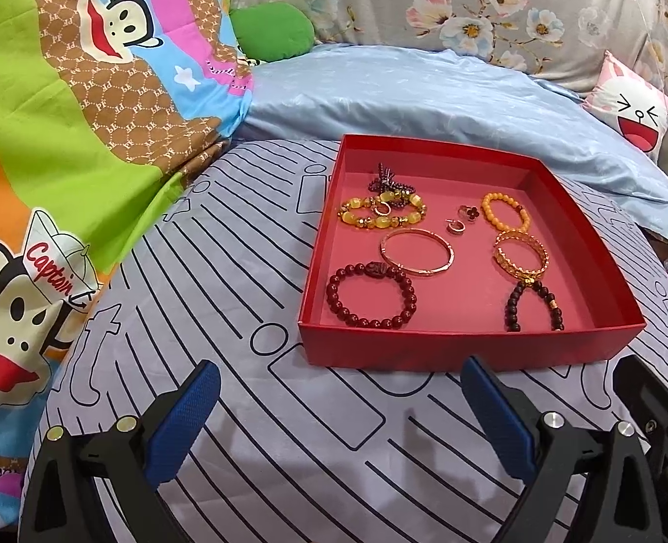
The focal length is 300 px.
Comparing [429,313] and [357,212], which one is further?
[357,212]

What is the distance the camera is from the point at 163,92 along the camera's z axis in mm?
346

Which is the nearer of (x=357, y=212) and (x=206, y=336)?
(x=206, y=336)

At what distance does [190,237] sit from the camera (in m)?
0.265

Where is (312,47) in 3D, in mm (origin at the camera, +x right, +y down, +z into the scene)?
(-85, -854, 905)

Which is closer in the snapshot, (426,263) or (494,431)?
(494,431)

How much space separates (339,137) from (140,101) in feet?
1.080

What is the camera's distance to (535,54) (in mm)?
754

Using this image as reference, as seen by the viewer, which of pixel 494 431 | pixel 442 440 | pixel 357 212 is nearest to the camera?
pixel 494 431

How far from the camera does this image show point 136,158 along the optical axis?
1.018 feet

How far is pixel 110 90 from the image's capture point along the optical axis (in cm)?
26.4

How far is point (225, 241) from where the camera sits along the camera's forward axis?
0.259 metres

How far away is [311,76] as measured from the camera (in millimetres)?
576

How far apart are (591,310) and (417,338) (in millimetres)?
186

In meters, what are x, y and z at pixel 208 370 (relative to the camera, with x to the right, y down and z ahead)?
(-0.043, 0.034, 0.093)

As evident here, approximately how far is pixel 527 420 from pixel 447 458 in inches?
3.86

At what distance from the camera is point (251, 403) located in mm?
162

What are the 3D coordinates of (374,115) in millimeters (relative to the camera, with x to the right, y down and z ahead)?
(65, -254, 436)

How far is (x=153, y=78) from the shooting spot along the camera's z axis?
0.322 meters

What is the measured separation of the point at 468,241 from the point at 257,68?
0.837 m

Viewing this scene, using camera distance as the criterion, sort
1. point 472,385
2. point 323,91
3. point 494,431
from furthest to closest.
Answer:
point 323,91 > point 472,385 > point 494,431

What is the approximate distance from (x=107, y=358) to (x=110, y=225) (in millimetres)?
168

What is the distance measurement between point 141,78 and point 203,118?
128mm
